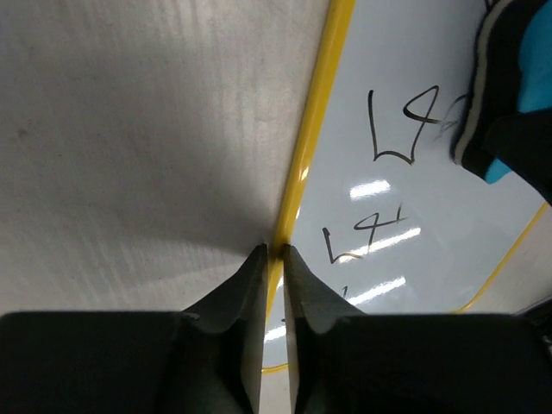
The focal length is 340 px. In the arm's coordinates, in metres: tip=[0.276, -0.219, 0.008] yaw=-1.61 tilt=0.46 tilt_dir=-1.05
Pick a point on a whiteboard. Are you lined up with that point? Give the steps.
Whiteboard: at (403, 232)
Going straight down, the gripper lands at: (274, 251)
Gap right in the image ~ 0.069 m
Gap up in the image ~ -0.009 m, after correcting for the viewing angle (in raw pixels, the point is above the landing spot)
Image right, in the arm's axes = (cos(yaw), sin(yaw)) = (cos(-1.61), sin(-1.61)) = (-0.039, -0.999)
Image up, in the arm's axes = (-sin(yaw), cos(yaw)) = (0.999, -0.039)
Move = gap right * image right + gap up * image up = 0.069 * (-0.039, -0.999) + (-0.009) * (0.999, -0.039) = (-0.012, -0.069) m
Target = tip + move = (0.276, -0.219) + (-0.012, -0.069) = (0.264, -0.288) m
Length of the move = sqrt((-0.012)**2 + (-0.069)**2) = 0.070 m
Lined up (within 0.02 m)? 0.070 >= 0.02, so no
